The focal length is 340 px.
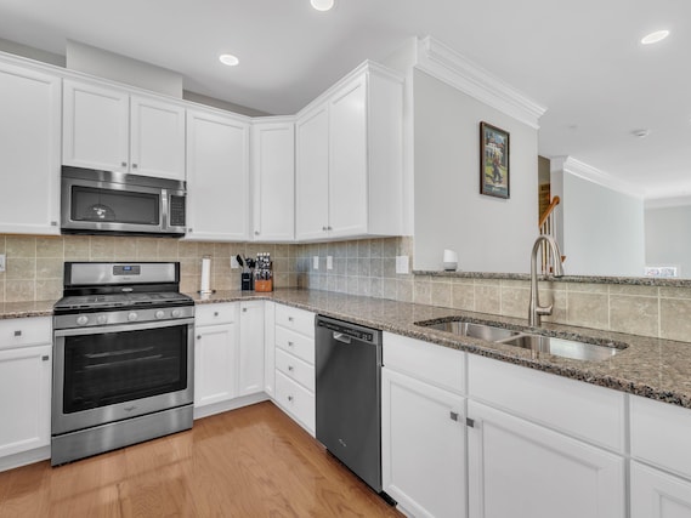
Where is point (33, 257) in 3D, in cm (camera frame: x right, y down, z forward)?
(-217, -1, 240)

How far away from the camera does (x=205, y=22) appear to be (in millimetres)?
2161

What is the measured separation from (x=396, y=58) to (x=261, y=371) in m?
2.58

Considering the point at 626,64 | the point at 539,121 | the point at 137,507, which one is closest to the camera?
the point at 137,507

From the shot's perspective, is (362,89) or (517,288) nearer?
(517,288)

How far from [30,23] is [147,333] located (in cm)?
209

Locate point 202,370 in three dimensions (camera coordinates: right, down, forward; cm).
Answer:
(-103, 80, 246)

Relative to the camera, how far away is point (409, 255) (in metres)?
2.37

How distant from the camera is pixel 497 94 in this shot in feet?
9.57

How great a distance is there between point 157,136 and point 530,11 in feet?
8.65

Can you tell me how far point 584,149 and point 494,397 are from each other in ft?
16.2

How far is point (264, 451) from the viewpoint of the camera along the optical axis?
6.91 ft

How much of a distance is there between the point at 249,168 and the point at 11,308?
6.09 feet

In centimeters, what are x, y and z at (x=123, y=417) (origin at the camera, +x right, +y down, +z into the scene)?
(-139, 99, 215)

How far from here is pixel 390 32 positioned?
2.26 m

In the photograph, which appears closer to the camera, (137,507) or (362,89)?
(137,507)

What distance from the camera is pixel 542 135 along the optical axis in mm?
4146

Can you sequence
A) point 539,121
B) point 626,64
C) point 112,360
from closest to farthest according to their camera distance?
point 112,360 → point 626,64 → point 539,121

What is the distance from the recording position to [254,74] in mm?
2780

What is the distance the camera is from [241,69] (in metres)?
2.71

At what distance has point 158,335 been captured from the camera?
2271 millimetres

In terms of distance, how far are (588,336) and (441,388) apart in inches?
24.0

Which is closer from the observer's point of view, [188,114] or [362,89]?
[362,89]
